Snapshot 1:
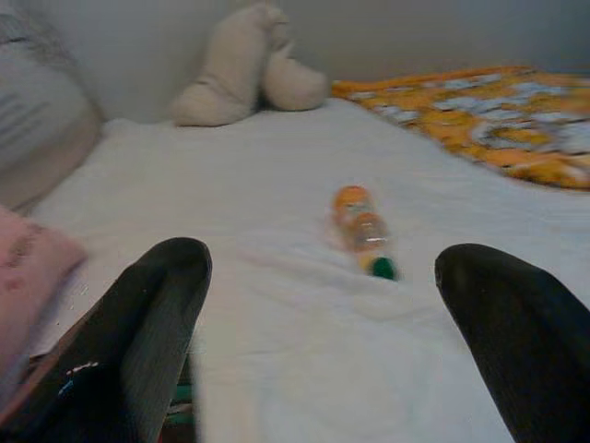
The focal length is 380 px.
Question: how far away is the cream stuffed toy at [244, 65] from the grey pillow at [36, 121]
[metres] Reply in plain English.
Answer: Measured in 3D, the distance from the grey pillow at [36, 121] to the cream stuffed toy at [244, 65] is 0.552 meters.

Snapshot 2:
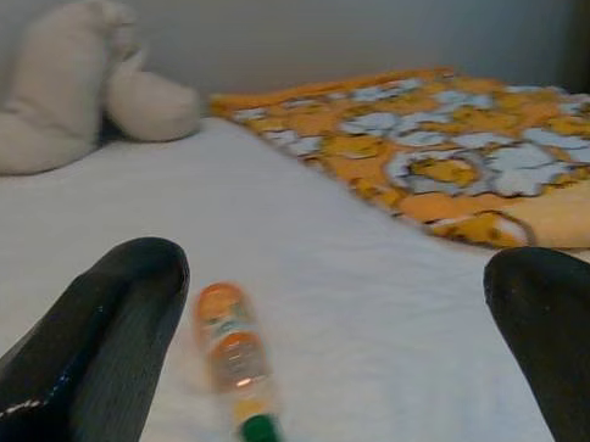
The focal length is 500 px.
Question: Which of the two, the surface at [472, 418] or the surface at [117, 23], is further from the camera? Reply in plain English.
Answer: When the surface at [472, 418] and the surface at [117, 23] are compared by camera distance, the farther is the surface at [117, 23].

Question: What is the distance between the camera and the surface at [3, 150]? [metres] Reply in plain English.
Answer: The surface at [3, 150] lies at roughly 0.956 meters from the camera.

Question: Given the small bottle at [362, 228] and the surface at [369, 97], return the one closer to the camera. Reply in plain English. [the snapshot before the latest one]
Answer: Weighing the small bottle at [362, 228] against the surface at [369, 97] for camera distance, the nearer is the small bottle at [362, 228].

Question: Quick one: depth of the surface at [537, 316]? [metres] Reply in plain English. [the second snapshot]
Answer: The distance between the lens and the surface at [537, 316] is 0.085 meters.

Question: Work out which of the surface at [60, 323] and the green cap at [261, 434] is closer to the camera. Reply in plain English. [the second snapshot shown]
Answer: Of the green cap at [261, 434] and the surface at [60, 323], the one nearer the lens is the surface at [60, 323].

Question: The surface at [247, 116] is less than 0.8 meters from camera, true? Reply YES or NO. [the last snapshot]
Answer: NO

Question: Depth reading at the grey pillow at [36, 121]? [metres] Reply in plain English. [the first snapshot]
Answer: By my estimate, the grey pillow at [36, 121] is 0.772 meters from the camera.

